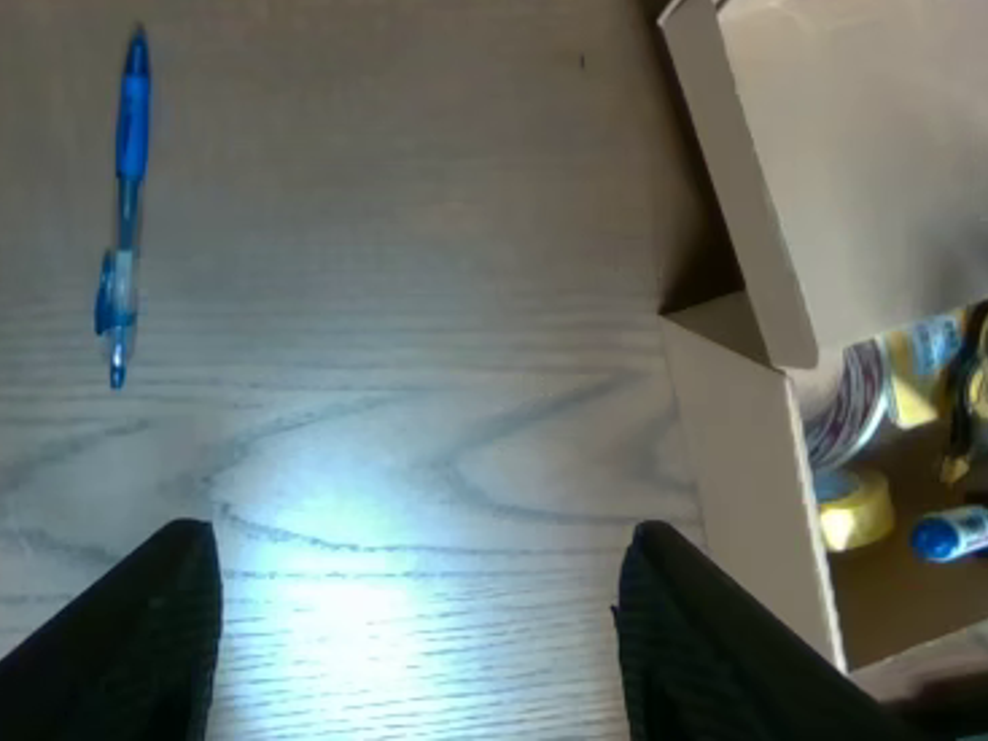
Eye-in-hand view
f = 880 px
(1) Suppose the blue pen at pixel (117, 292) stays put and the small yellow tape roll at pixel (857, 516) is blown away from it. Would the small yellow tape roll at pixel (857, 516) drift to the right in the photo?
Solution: Yes.
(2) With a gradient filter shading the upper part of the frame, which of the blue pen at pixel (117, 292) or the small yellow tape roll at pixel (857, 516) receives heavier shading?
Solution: The blue pen.
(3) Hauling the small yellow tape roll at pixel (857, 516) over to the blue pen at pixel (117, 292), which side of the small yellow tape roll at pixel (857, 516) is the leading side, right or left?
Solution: Left.
